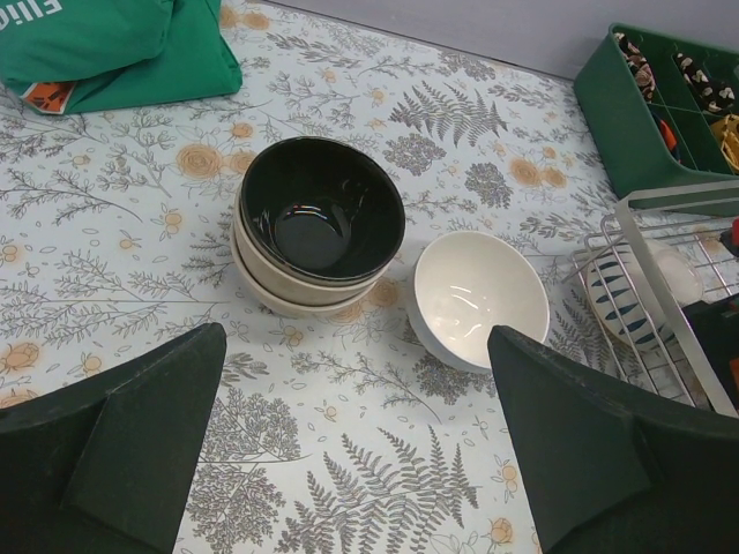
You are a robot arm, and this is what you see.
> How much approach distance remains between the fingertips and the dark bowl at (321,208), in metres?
Roughly 0.181 metres.
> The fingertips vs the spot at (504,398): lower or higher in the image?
In the image, the fingertips appear higher than the spot at (504,398).
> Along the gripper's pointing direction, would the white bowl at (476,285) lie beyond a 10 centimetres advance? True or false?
True.
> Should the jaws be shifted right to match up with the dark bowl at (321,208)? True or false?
False.
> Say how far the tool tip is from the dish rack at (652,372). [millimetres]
422 millimetres, roughly.
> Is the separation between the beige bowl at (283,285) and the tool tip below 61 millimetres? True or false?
False.
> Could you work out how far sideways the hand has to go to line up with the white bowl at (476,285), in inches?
4.0 inches right, approximately.
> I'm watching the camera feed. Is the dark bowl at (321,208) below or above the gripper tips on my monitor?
The dark bowl at (321,208) appears above the gripper tips in the camera image.
